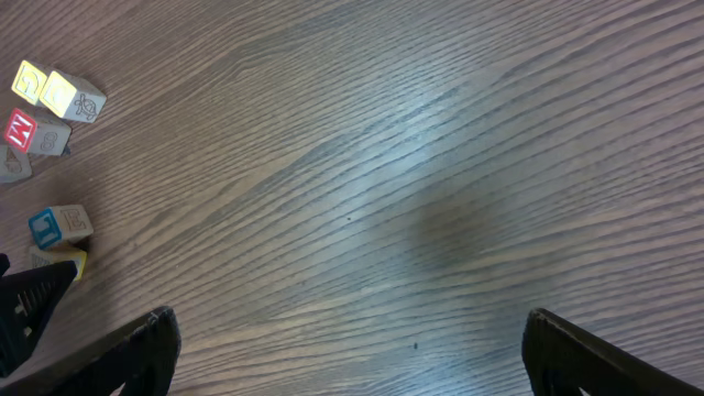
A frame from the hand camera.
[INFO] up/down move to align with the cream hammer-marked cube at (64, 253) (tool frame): Down: 108 mm.
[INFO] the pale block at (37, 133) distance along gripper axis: 230 mm.
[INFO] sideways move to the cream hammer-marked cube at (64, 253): Left: 258 mm.
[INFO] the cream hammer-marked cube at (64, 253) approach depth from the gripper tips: 195 mm.
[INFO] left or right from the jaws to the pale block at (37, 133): Left.
